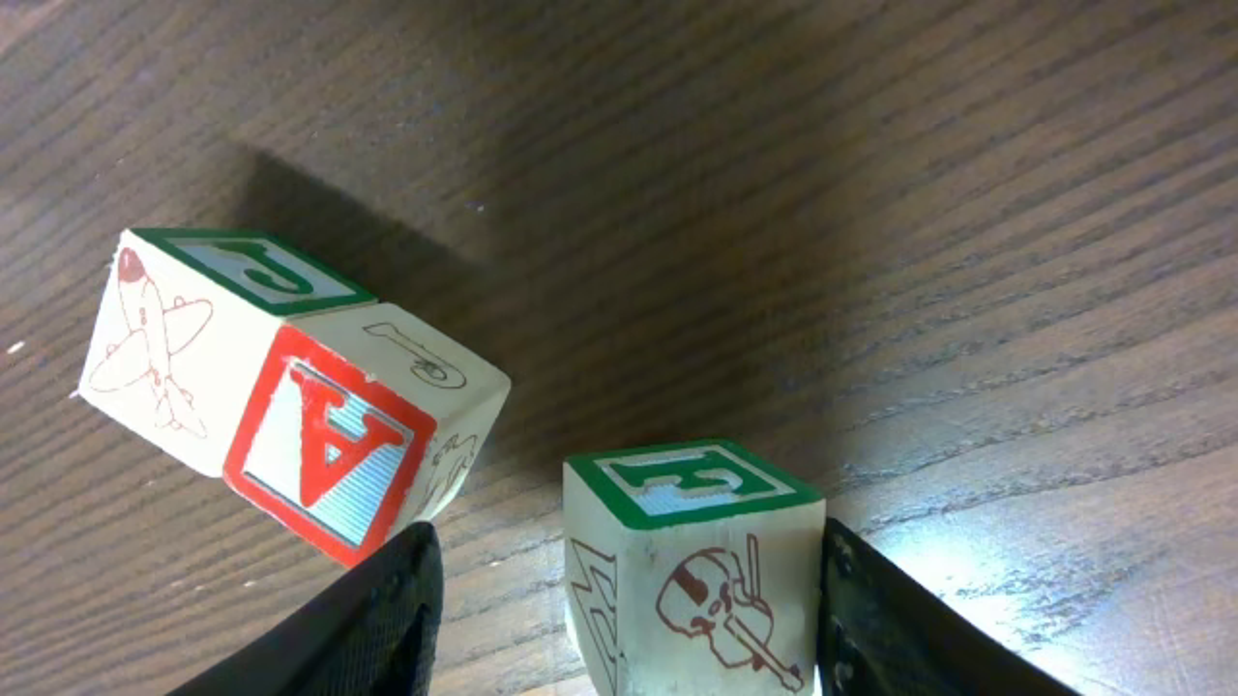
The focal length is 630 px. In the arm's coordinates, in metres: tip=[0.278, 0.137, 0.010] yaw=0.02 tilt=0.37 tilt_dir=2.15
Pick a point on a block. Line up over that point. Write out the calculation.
Block: pixel (693, 524)
Going straight down, the gripper lands at: (611, 575)
Error right in the image ≈ 0.013 m
Error up in the image ≈ 0.013 m
Image right, in the arm's axes = (cos(yaw), sin(yaw)) = (cos(0.02), sin(0.02)) = (1.000, 0.020)
Image up, in the arm's axes = (-sin(yaw), cos(yaw)) = (-0.020, 1.000)
Move = error right × image right + error up × image up = 0.013 × (1.000, 0.020) + 0.013 × (-0.020, 1.000) = (0.013, 0.013) m
Goal = tip + move = (0.278, 0.137) + (0.013, 0.013) = (0.291, 0.150) m
Length of the move = √(0.013² + 0.013²) = 0.018 m
Lined up to begin with (within 0.02 m)? 0.018 < 0.02, so yes
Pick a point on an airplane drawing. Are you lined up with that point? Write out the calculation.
Airplane drawing: pixel (165, 327)
Going straight down, the gripper lands at: (611, 575)
Error right in the image ≈ -0.068 m
Error up in the image ≈ 0.037 m
Image right, in the arm's axes = (cos(yaw), sin(yaw)) = (cos(0.02), sin(0.02)) = (1.000, 0.020)
Image up, in the arm's axes = (-sin(yaw), cos(yaw)) = (-0.020, 1.000)
Move = error right × image right + error up × image up = -0.068 × (1.000, 0.020) + 0.037 × (-0.020, 1.000) = (-0.069, 0.036) m
Goal = tip + move = (0.278, 0.137) + (-0.069, 0.036) = (0.209, 0.173) m
Length of the move = √((-0.069)² + 0.036²) = 0.078 m
Lined up (within 0.02 m)? 0.078 ≥ 0.02, so no
